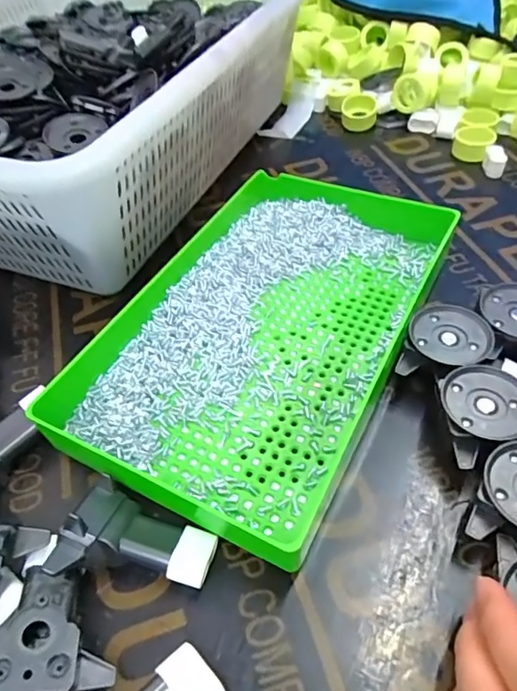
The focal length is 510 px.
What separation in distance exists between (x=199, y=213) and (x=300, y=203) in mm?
95

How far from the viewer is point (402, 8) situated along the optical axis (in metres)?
0.50

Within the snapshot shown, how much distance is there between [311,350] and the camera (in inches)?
11.49

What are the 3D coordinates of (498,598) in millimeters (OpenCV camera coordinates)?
(84, 88, 176)

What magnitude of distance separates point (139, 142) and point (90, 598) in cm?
23.9

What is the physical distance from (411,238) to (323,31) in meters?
0.33

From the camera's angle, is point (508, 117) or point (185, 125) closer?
point (185, 125)

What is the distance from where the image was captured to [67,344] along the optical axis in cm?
32.8

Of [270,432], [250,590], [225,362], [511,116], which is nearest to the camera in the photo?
[250,590]

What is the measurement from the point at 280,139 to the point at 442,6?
0.676ft

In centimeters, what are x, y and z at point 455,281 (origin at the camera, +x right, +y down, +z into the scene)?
(13.2, -4.3, 34.1)

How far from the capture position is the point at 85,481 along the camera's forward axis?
264 mm

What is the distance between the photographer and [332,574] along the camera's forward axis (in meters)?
0.22

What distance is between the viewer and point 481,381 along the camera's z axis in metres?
0.25

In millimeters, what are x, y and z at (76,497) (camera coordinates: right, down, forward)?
(-93, 78, 258)

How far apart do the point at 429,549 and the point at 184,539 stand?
0.11m

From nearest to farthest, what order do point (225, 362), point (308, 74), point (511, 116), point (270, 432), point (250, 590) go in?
point (250, 590), point (270, 432), point (225, 362), point (511, 116), point (308, 74)

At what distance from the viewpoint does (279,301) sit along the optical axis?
12.65 inches

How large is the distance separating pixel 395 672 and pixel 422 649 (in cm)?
1.4

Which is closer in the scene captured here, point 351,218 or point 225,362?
point 225,362

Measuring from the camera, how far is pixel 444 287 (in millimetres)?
340

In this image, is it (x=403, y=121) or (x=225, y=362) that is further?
(x=403, y=121)

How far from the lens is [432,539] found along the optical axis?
0.23 meters
